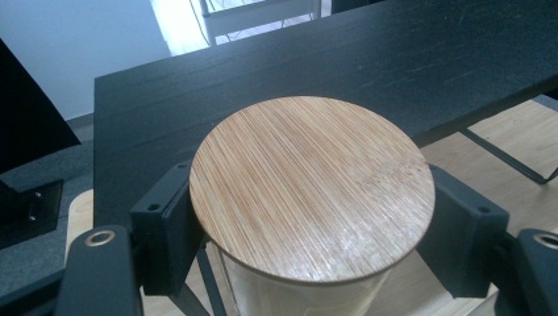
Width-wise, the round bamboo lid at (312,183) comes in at 5.5 cm.
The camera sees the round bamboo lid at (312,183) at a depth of 6.5 cm.
